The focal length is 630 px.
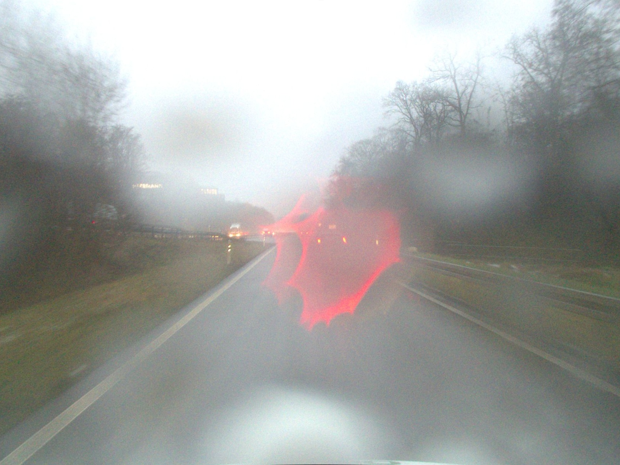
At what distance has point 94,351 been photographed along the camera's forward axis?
8035mm

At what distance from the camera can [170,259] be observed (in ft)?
105

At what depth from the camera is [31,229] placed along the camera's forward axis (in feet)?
54.4

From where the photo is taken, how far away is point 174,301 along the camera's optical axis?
13.6 meters

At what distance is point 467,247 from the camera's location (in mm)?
38403

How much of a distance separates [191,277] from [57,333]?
10.6 m

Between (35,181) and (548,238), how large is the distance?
2922 centimetres

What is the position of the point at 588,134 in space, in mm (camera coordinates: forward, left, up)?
(34764, -15559, 5243)

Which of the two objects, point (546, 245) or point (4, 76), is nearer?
point (4, 76)

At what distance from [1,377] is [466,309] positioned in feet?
28.2

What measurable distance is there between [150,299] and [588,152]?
91.4 ft

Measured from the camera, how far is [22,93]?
58.4 feet

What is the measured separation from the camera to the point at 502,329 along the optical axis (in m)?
10.1

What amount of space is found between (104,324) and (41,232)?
904 cm

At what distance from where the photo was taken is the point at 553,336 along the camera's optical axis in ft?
29.5

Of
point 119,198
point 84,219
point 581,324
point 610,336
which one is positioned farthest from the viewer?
point 119,198

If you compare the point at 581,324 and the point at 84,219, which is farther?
the point at 84,219

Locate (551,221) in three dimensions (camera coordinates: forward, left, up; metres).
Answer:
(42.70, -16.54, 0.72)

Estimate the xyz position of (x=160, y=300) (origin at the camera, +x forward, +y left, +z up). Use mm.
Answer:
(13748, 3275, -1415)

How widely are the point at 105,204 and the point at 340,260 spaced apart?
33.0ft

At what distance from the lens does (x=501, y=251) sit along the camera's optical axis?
37506 millimetres

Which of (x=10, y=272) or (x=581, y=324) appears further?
(x=10, y=272)

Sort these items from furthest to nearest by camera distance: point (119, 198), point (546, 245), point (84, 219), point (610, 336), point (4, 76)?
point (546, 245) → point (119, 198) → point (84, 219) → point (4, 76) → point (610, 336)
